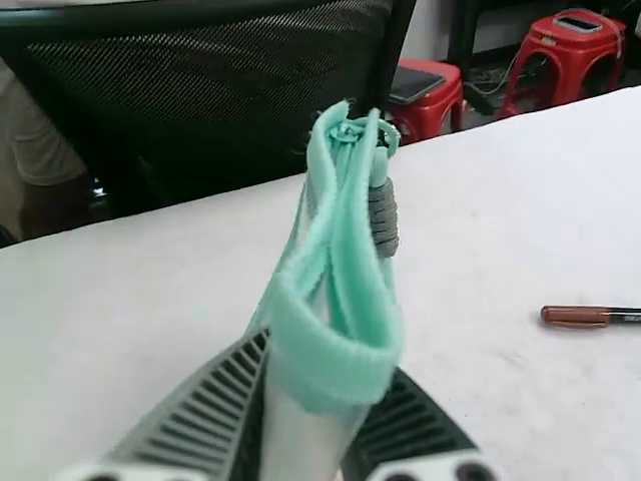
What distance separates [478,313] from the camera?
30.3cm

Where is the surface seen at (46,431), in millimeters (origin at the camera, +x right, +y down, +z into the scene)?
(-170, 114, 280)

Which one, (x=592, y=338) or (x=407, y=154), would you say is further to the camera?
(x=407, y=154)

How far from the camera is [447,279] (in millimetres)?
325

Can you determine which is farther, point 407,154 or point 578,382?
point 407,154

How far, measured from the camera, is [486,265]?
1.083ft

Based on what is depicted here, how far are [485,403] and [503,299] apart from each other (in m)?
0.078

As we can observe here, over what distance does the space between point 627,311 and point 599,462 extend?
3.93 inches

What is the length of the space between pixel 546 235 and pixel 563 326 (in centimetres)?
8.0

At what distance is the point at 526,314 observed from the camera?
29.8 centimetres

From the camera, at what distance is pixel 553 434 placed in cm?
24.3

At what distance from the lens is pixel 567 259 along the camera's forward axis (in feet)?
1.062

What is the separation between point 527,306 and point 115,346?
0.928 ft

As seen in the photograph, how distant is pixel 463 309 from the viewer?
306 mm

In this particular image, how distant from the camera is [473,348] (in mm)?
284

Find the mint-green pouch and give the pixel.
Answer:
(339, 300)

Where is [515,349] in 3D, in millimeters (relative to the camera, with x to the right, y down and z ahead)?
(121, 63, 282)
